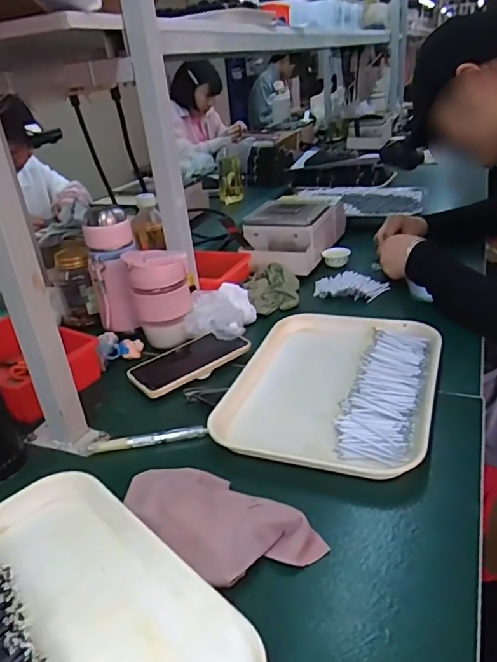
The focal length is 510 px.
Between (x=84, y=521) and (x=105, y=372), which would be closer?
(x=84, y=521)

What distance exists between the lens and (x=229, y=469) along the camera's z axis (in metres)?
0.530

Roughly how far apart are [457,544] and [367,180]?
4.203 ft

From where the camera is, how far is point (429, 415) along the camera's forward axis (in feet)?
1.756

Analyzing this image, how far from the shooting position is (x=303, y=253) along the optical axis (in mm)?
951

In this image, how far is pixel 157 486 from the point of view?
48.8cm

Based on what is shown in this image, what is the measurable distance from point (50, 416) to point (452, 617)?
430 mm

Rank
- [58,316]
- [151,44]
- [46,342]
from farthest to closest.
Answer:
[58,316] → [151,44] → [46,342]

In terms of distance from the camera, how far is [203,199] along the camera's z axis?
1.463 m

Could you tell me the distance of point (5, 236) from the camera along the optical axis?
1.527 feet

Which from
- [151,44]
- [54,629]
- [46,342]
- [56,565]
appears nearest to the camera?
[54,629]

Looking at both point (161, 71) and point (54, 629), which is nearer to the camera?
point (54, 629)

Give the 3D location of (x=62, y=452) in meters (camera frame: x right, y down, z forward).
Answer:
(-0.208, 0.136, 0.573)

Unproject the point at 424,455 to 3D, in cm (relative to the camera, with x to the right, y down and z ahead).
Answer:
(16.8, 11.9, 48.8)

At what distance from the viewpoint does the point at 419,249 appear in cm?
85.5

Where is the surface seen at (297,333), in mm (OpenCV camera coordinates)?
(70, 4, 727)

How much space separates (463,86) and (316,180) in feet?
2.673

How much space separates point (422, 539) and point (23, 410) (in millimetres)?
481

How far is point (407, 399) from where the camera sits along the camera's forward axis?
1.875ft

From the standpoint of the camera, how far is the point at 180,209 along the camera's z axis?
76.3 cm

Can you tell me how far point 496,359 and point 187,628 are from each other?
77.4cm

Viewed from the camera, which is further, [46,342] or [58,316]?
[58,316]

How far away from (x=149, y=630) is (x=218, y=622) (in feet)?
0.179
